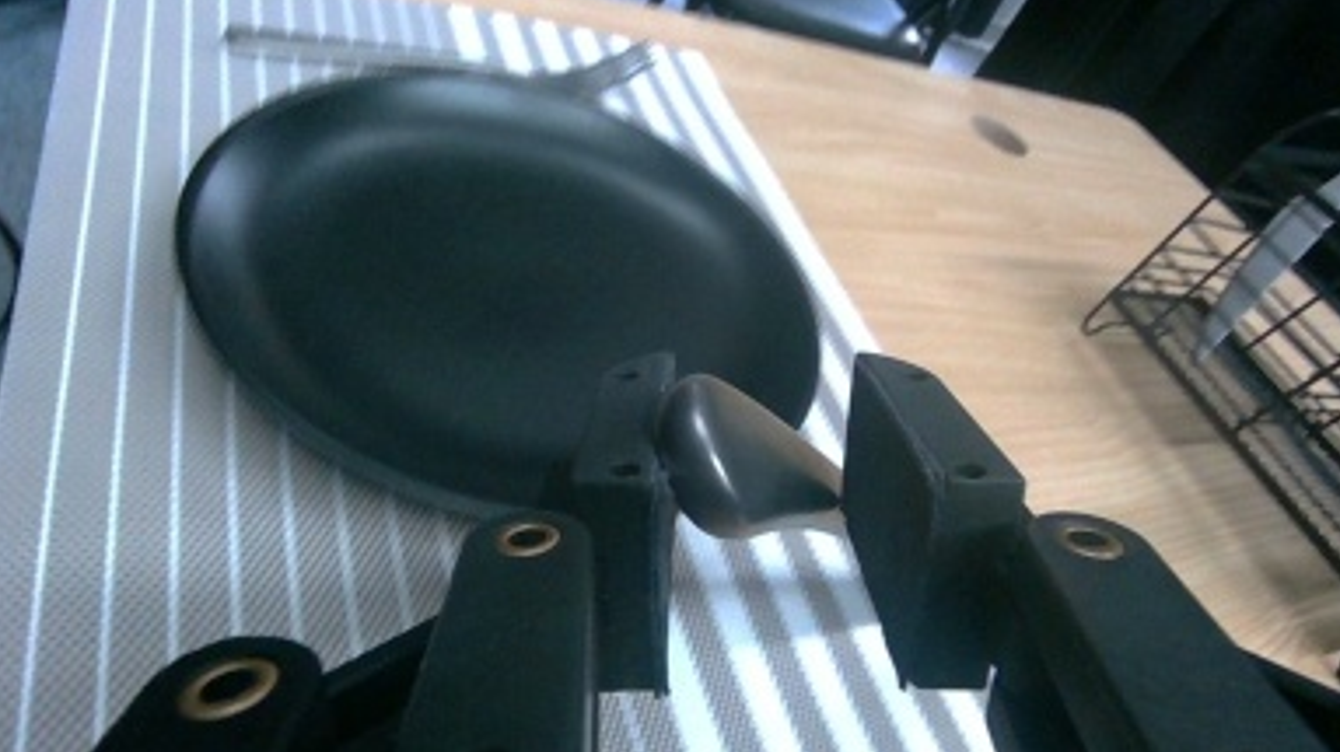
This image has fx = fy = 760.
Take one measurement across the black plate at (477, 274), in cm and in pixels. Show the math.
True span ~ 20.4 cm
Opposite edges: (194, 172), (807, 411)
Apparent span = sqrt((807 - 194)**2 + (411 - 172)**2) = 658 px
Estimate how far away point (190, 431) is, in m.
0.207
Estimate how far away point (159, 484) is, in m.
0.195
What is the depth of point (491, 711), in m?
0.051
